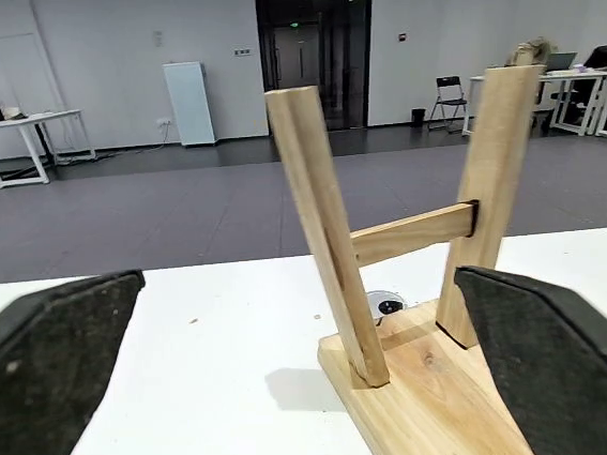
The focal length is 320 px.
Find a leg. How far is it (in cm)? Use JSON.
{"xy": [501, 133], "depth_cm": 20.8}
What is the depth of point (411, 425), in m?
0.22
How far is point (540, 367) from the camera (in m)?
0.07
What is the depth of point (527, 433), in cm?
7.3
